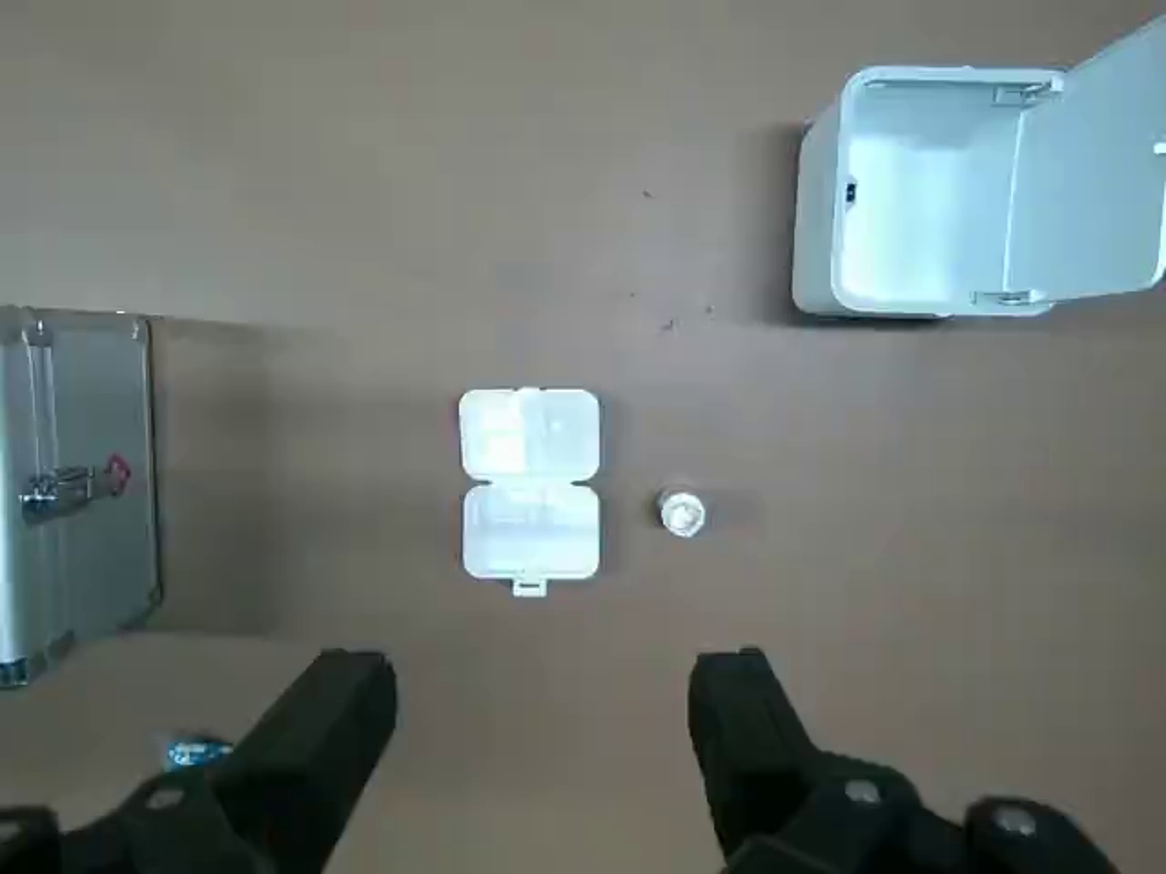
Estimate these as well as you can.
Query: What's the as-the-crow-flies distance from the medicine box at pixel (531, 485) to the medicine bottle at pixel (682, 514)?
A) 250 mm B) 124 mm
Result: B
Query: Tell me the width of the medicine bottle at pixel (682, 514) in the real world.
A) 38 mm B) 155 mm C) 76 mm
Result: A
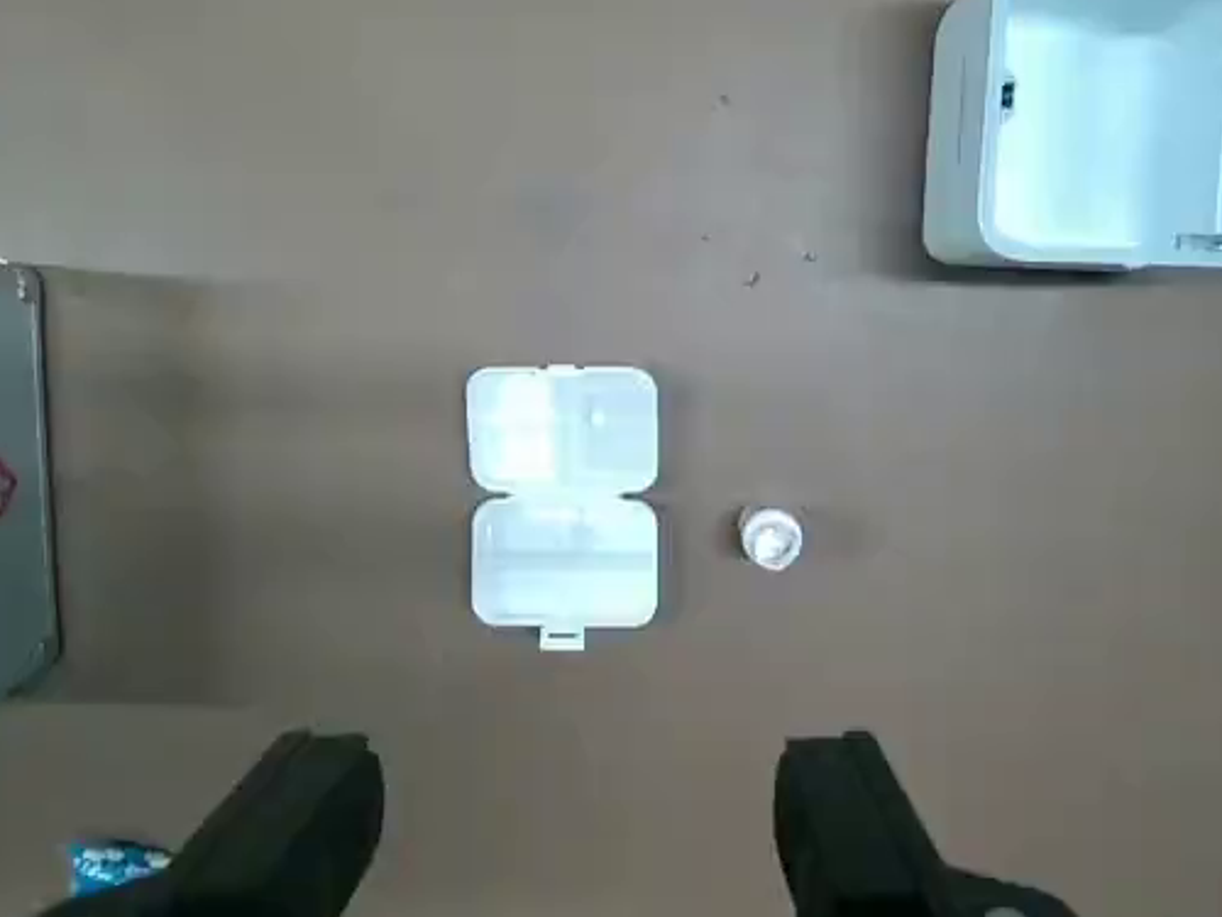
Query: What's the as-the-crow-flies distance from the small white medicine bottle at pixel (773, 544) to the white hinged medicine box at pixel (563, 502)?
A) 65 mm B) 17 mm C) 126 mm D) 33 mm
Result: C
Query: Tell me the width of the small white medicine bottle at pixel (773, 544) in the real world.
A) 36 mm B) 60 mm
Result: A
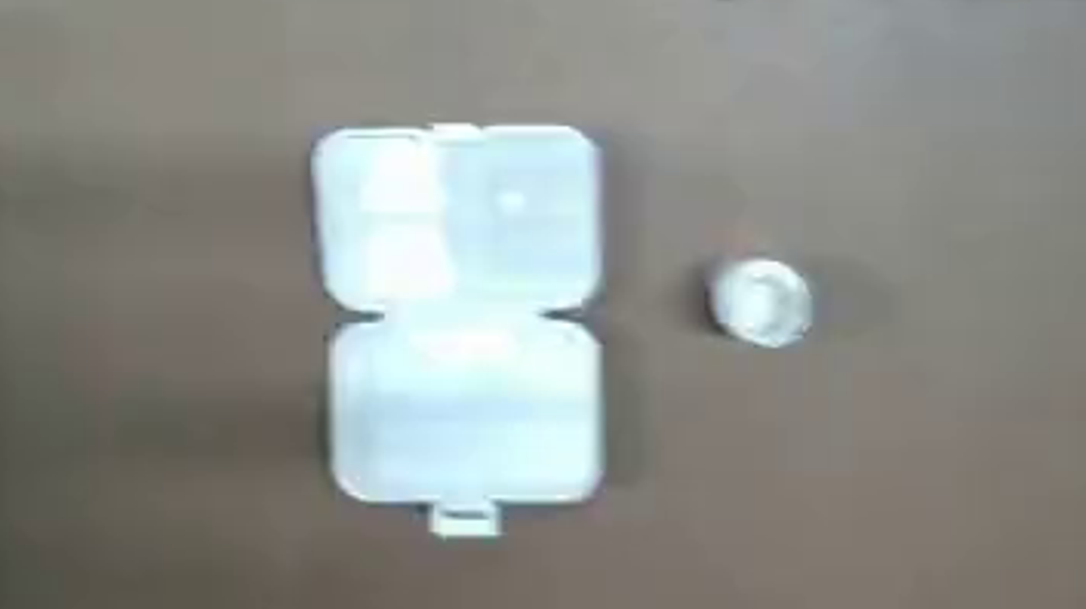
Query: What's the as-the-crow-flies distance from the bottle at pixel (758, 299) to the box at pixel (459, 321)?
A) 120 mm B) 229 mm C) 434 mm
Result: A
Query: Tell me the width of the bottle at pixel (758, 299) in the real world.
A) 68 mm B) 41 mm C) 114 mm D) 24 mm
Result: B
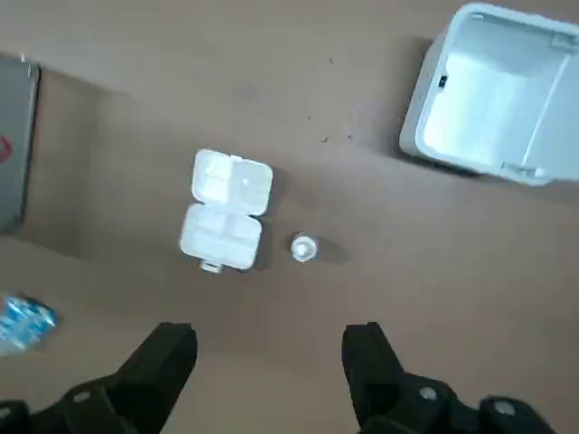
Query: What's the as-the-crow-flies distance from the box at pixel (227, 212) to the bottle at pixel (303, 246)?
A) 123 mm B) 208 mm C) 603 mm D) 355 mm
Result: A
